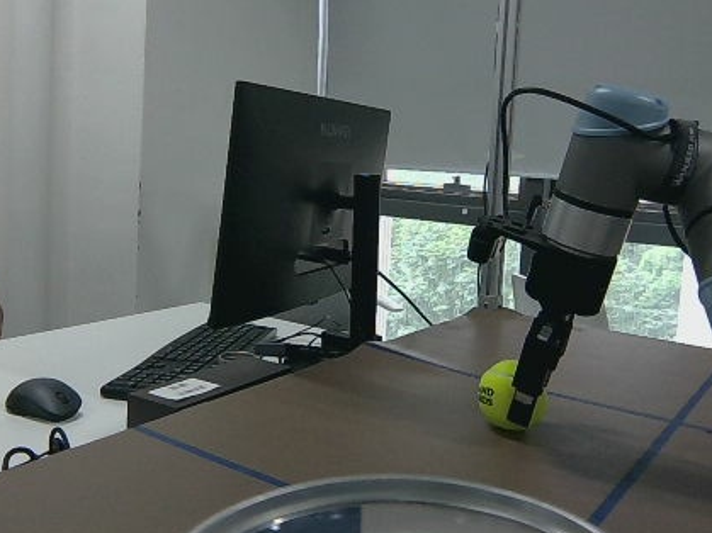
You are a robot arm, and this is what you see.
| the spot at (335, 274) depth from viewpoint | 125.9 centimeters |
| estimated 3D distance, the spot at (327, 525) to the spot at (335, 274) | 69.9 centimeters |
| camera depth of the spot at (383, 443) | 74.3 centimeters |
